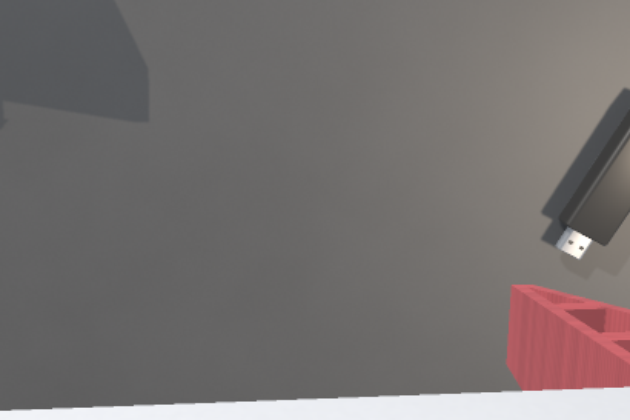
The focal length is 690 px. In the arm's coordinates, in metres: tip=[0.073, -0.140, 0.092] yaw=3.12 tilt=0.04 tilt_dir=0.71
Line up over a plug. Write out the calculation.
Plug: pixel (620, 174)
Going straight down, the gripper lands at: (201, 175)
Error right in the image ~ 0.115 m
Error up in the image ~ 0.000 m
Image right, in the arm's axes = (cos(yaw), sin(yaw)) = (cos(3.12), sin(3.12)) = (-1.000, 0.022)
Image up, in the arm's axes = (-sin(yaw), cos(yaw)) = (-0.022, -1.000)
Move = error right * image right + error up * image up = 0.115 * (-1.000, 0.022) + 0.000 * (-0.022, -1.000) = (-0.115, 0.003) m
Target = tip + move = (0.073, -0.140) + (-0.115, 0.003) = (-0.042, -0.137) m
Distance to move = sqrt((-0.115)**2 + 0.003**2) = 0.115 m
Lined up before the move (within 0.02 m)? 0.115 >= 0.02, so no
